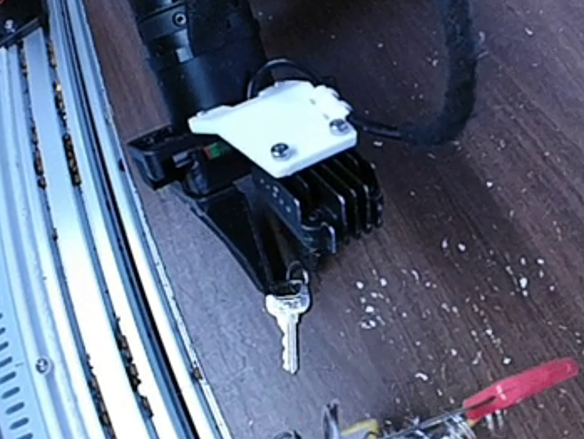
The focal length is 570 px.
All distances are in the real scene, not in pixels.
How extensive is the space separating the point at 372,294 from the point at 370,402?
6.1 cm

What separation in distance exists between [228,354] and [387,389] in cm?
9.3

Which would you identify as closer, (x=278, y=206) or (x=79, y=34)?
(x=278, y=206)

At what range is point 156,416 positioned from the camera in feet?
1.050

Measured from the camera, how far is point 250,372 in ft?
1.032

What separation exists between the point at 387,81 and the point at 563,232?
0.147 m

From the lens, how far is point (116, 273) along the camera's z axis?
358 millimetres

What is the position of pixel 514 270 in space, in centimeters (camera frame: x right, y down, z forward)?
(12.2, 2.9, 29.6)

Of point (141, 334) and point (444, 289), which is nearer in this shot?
point (444, 289)

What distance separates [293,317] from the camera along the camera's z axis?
312 mm

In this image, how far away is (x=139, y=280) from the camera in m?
0.353

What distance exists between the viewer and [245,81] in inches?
10.10

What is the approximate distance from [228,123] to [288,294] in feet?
0.374

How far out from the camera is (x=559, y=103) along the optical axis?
32.2cm

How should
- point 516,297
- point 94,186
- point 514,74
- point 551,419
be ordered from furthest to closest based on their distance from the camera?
point 94,186 → point 514,74 → point 516,297 → point 551,419

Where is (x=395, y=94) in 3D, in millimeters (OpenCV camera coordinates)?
(66, -79, 352)

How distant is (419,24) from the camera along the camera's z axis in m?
0.366
